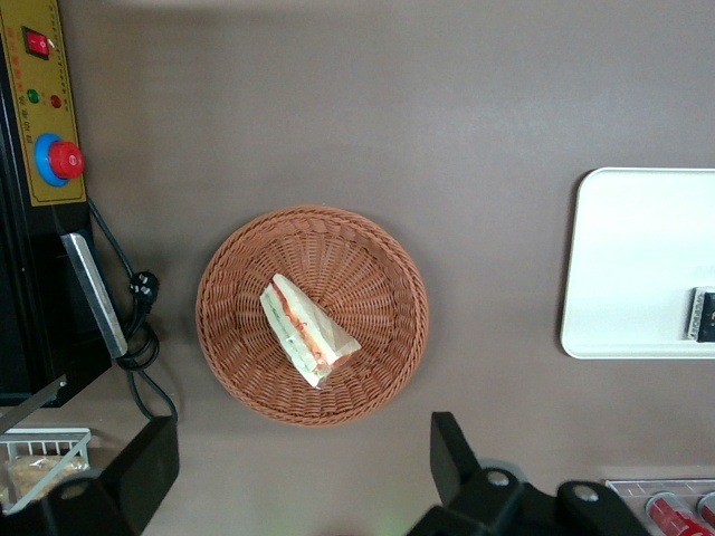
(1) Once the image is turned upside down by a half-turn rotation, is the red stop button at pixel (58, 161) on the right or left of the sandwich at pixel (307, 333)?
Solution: right
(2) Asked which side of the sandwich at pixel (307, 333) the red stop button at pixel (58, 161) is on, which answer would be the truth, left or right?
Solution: left
